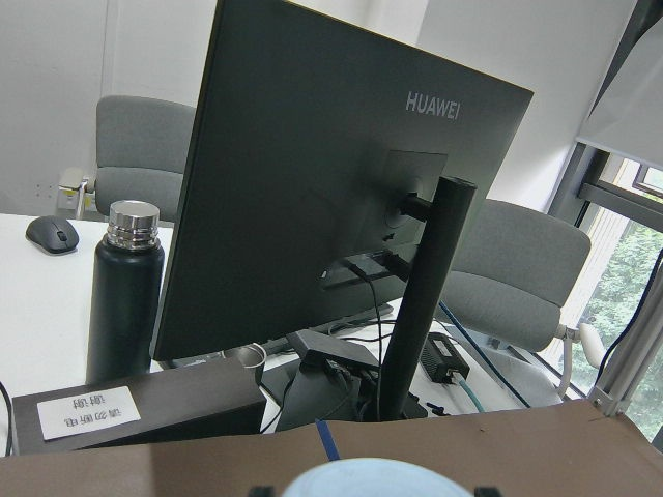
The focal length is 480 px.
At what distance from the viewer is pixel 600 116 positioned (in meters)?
2.022

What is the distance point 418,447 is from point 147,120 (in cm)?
154.0

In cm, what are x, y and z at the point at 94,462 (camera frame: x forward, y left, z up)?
(35.6, 17.7, -16.1)

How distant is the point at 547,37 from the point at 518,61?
0.144 m

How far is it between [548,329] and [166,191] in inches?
53.55

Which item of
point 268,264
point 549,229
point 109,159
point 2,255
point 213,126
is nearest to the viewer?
point 213,126

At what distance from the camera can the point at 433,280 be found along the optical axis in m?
0.516

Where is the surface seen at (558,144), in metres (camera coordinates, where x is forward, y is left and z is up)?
(2.072, -0.978, 0.444)

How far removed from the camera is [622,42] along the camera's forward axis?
195.1 cm

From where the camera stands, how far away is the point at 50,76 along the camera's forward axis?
1852 mm

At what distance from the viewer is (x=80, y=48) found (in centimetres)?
185.2

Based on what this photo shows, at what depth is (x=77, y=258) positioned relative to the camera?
81.7 cm

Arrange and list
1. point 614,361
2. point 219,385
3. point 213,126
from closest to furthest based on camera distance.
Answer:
point 213,126 → point 219,385 → point 614,361

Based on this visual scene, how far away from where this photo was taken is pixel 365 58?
0.412 m

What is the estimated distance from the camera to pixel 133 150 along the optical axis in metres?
1.682

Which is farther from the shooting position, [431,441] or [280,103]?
[431,441]

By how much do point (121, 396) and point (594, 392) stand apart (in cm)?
54.3

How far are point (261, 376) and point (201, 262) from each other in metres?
0.267

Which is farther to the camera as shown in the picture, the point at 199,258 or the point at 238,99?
the point at 199,258

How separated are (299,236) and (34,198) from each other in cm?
199.2

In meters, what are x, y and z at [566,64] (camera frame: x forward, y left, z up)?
(1.902, -0.928, 0.726)

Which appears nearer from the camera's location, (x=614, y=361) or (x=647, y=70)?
(x=614, y=361)

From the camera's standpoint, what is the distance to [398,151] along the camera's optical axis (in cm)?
50.0
